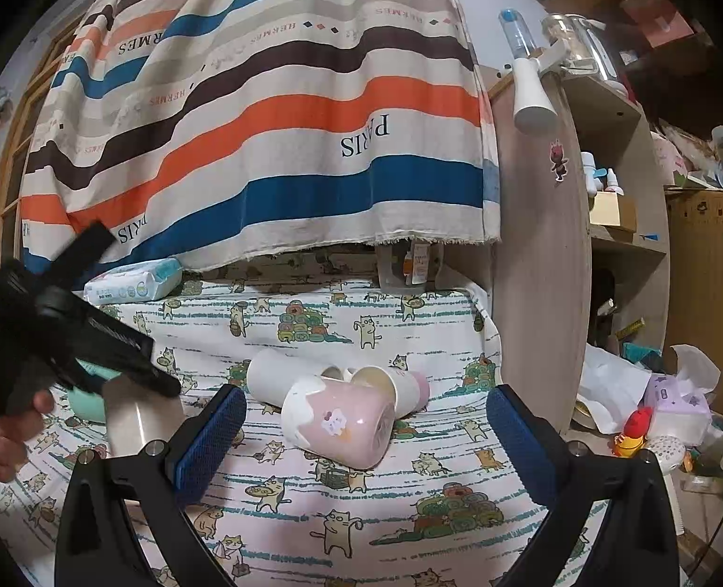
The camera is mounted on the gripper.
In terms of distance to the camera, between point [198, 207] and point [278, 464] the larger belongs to point [198, 207].
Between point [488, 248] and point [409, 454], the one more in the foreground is point [409, 454].
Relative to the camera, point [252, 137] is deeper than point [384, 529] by 20 cm.
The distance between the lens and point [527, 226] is 34 cm.
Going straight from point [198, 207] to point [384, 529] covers 52 cm.
